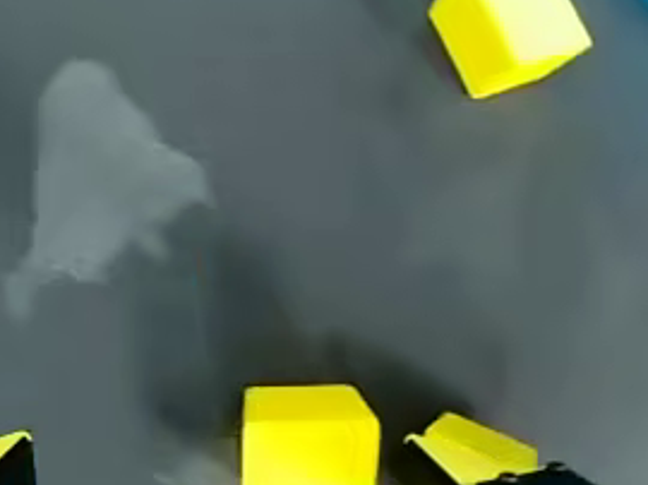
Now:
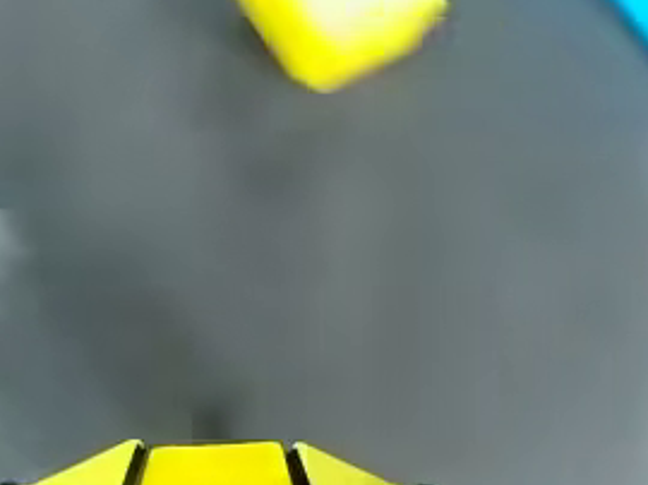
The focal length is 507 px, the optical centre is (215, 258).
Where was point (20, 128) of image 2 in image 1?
[221, 82]
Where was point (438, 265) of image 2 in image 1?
[552, 252]
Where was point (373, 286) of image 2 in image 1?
[505, 262]
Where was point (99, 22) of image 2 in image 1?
[300, 4]
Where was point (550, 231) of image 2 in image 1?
[631, 239]
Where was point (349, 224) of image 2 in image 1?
[492, 208]
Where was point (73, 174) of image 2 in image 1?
[271, 130]
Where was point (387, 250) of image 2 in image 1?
[518, 234]
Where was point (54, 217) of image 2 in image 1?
[249, 166]
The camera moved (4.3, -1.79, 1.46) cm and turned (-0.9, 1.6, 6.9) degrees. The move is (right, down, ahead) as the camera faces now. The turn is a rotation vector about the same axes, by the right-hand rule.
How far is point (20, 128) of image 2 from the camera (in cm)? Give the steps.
Match in image 1: (221, 82)
Lens distortion: too large to triangulate
Estimated depth ≈ 12.3 cm
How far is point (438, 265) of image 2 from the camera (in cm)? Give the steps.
Match in image 1: (552, 252)
Lens distortion: too large to triangulate
Estimated depth ≈ 12.0 cm
